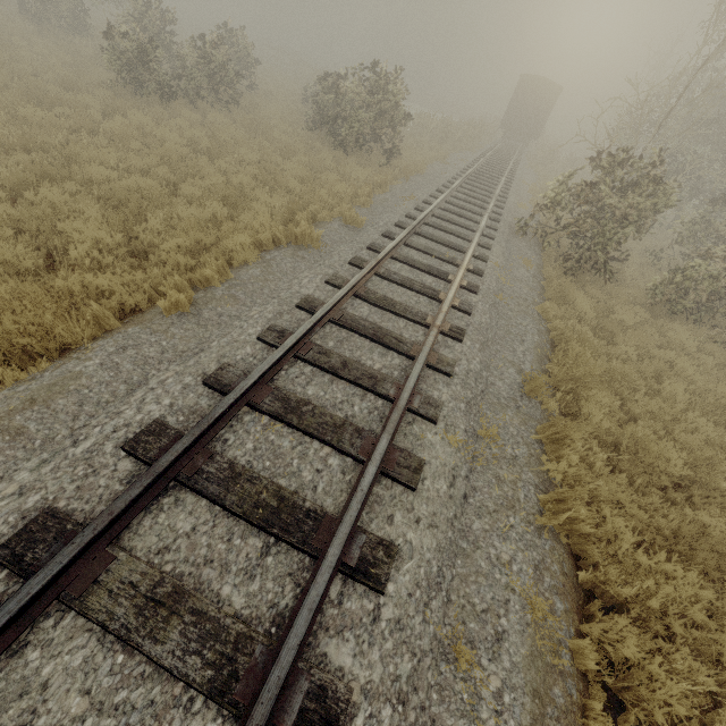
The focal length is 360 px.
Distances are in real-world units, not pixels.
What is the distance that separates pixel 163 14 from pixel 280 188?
14174mm

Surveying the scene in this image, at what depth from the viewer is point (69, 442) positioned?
317 centimetres

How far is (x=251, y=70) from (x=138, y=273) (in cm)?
2126

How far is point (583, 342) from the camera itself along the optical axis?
7.14m

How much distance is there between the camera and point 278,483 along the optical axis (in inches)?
130

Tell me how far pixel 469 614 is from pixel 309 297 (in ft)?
14.4

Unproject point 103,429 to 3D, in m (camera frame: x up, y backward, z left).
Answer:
(-0.60, -3.29, 2.35)

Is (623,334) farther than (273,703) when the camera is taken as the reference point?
Yes

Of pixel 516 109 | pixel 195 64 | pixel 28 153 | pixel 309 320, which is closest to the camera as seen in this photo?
pixel 309 320

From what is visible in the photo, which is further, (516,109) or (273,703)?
(516,109)

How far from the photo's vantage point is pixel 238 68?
1880 centimetres

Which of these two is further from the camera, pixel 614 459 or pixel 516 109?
pixel 516 109

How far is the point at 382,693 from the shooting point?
2393mm

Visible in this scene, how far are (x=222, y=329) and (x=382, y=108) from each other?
13.5 metres

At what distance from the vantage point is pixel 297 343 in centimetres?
468

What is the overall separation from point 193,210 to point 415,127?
80.1 ft

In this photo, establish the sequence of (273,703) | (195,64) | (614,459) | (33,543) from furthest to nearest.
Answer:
1. (195,64)
2. (614,459)
3. (33,543)
4. (273,703)

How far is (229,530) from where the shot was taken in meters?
2.89

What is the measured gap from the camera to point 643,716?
9.97 ft

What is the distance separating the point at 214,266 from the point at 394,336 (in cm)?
308

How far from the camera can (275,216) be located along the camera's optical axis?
27.9 feet

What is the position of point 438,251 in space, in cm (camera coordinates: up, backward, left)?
(261, -849, -176)
